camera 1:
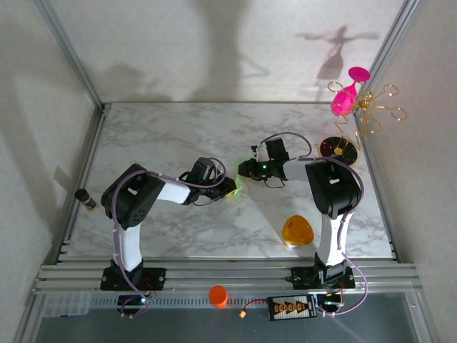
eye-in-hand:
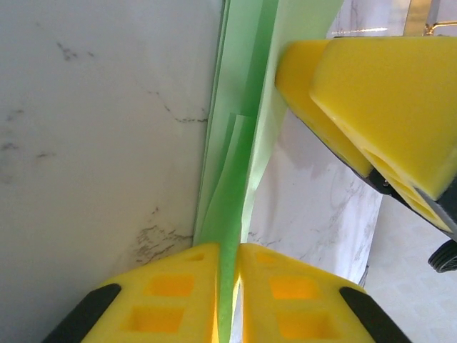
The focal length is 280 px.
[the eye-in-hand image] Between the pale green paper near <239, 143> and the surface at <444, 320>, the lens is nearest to the pale green paper near <239, 143>.
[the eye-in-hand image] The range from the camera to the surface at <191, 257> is 7.9 centimeters.
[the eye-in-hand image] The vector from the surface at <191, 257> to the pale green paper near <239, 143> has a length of 3.9 centimeters.
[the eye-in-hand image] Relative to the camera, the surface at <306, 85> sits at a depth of 9.1 centimeters.
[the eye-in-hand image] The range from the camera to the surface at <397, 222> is 57.1 centimeters.
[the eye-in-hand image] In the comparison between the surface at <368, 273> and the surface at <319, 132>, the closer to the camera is the surface at <319, 132>.
